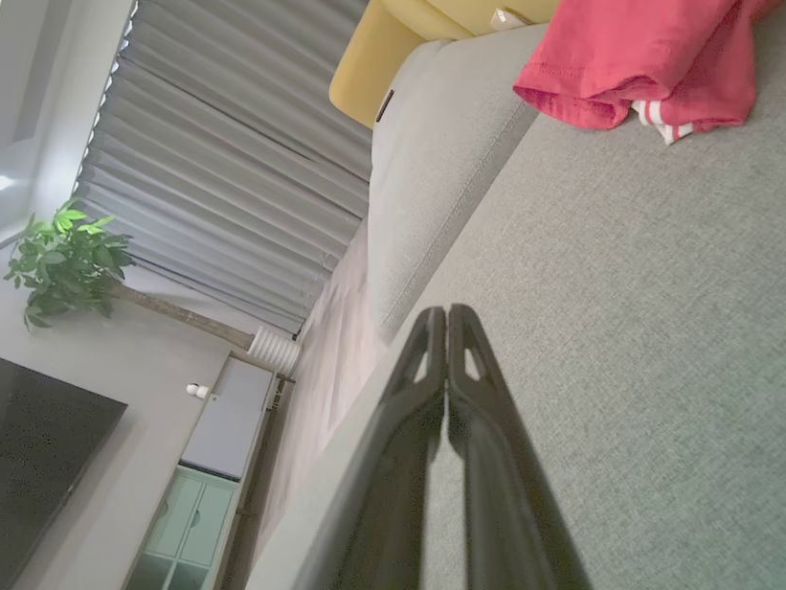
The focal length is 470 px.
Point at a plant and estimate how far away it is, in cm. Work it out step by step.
Position in the image: (63, 260)
Opposite edges: (42, 328), (88, 218)
Span in pixels = √((88 - 42)² + (328 - 218)²) = 119 px
True span ≈ 80.0 cm
Depth = focal length · true span / span in pixels = 470 · 80.0 / 119 = 316.0 cm
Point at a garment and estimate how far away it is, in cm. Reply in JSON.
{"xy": [671, 6], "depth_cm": 19.8}
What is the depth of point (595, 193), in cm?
26.0
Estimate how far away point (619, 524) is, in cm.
16.6
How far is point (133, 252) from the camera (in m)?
3.916
